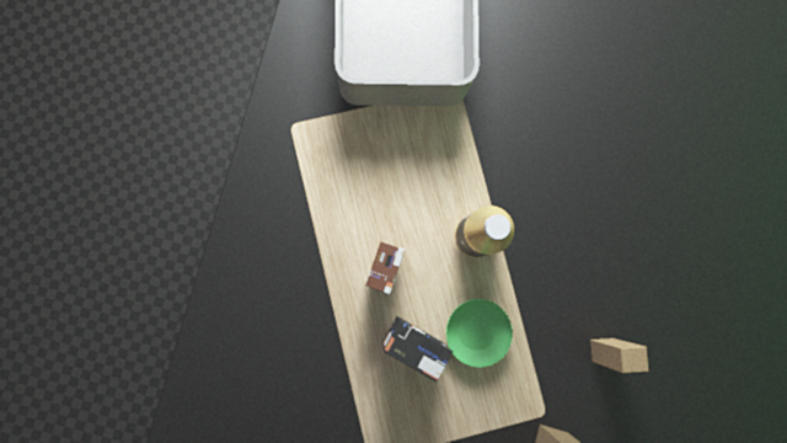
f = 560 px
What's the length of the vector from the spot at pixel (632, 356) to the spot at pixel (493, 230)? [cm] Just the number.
25.6

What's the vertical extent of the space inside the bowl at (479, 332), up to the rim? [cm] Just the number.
2.2

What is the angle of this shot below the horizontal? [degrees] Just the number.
84

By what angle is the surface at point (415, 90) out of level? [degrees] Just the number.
90

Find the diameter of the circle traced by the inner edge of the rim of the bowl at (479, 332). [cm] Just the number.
9.5

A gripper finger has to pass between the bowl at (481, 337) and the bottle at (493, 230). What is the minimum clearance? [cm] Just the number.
6.1

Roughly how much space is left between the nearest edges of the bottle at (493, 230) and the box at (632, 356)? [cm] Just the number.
19.9

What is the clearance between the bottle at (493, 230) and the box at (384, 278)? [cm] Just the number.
8.2

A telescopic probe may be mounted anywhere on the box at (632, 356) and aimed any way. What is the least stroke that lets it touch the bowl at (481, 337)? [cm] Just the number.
12.4

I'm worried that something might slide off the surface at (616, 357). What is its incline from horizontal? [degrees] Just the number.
88

